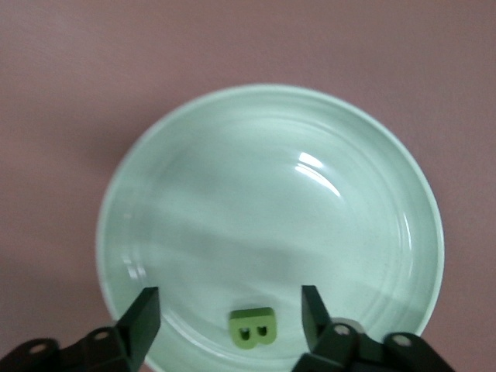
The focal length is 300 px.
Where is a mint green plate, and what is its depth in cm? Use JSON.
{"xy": [264, 190], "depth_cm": 18.9}
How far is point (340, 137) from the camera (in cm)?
17.6
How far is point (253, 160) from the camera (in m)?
0.186
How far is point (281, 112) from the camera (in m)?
0.173
